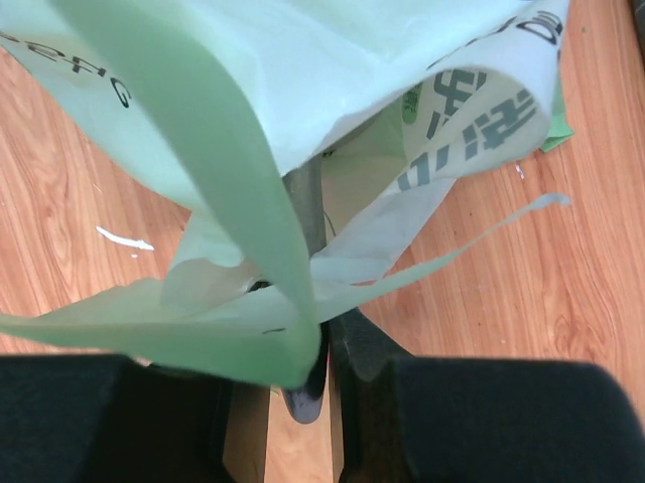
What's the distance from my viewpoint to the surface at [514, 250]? about 25 cm
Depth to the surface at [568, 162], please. about 24 cm
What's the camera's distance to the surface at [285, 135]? about 10 cm
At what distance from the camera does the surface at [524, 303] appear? about 25 cm
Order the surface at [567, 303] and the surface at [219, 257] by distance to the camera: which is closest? the surface at [219, 257]
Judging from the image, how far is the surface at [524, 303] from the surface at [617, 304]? about 7 cm
